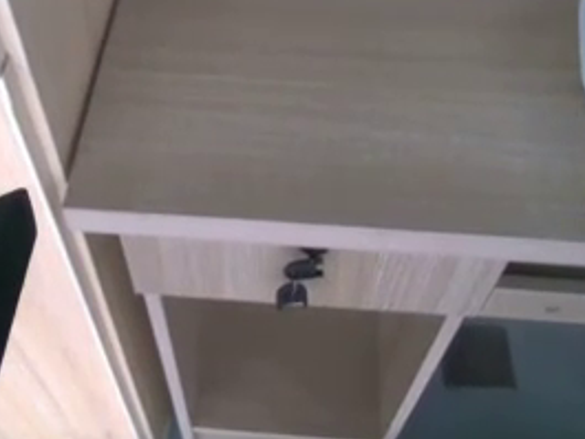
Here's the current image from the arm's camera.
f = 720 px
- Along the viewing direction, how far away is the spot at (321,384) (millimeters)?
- About 1058mm.
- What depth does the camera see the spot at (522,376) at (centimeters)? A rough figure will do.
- About 122cm.
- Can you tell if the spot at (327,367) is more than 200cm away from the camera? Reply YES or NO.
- NO.
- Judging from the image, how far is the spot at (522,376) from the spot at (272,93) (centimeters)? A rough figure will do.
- About 84cm.
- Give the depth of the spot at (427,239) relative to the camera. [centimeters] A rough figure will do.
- About 50cm.
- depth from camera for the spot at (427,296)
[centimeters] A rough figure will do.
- About 60cm.
